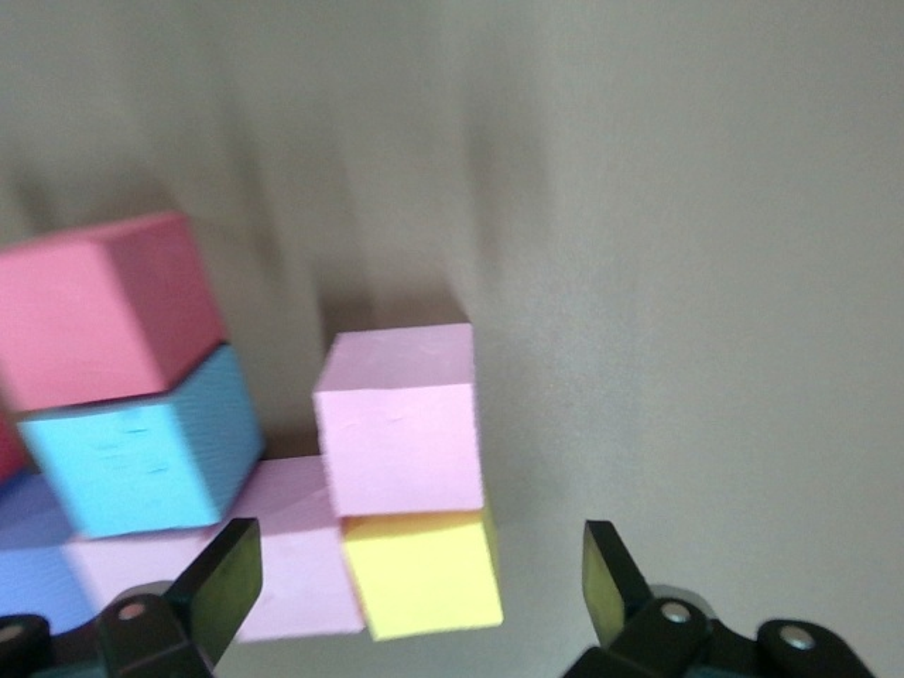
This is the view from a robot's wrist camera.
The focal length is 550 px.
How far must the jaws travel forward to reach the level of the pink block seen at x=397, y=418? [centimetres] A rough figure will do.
4 cm
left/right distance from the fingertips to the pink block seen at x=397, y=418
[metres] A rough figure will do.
0.01 m to the left
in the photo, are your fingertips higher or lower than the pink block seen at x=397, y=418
lower
